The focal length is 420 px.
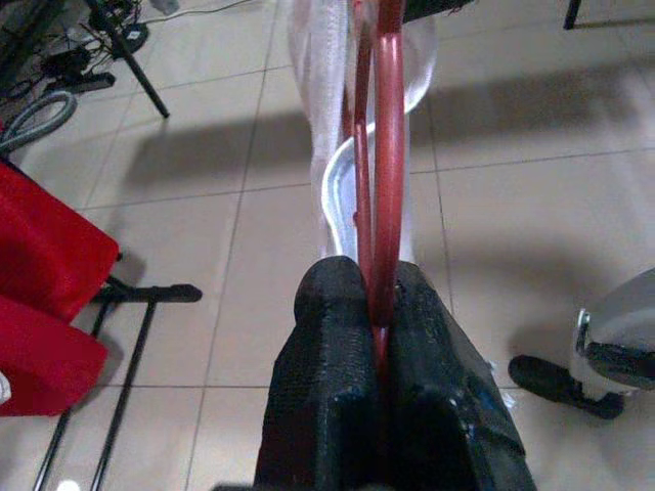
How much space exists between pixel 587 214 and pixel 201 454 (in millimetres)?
983

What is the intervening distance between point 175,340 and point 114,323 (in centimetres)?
18.2

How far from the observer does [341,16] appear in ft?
0.454

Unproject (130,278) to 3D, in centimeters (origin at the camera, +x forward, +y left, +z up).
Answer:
(107.5, 52.9, -7.5)

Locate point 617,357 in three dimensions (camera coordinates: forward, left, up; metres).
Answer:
(0.470, -0.329, -0.123)

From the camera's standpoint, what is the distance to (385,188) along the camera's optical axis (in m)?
0.061

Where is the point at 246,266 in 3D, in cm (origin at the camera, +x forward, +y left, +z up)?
(102.0, 21.2, -4.1)

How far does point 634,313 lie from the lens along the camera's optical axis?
0.427m

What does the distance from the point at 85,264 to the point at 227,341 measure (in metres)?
0.338

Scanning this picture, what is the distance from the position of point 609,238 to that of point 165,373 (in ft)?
3.383

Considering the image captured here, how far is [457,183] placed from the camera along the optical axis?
1030mm

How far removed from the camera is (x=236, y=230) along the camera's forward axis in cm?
107.5

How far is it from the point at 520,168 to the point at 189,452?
992mm

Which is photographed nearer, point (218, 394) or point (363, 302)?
point (363, 302)

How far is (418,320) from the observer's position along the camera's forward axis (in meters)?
0.065

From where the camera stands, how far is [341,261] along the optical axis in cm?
8.5

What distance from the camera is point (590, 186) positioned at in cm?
95.5

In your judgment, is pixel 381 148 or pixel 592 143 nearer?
pixel 381 148

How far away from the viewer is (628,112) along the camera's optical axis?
3.367 feet

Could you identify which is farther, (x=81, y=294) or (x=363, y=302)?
(x=81, y=294)

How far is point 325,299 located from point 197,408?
3.014ft
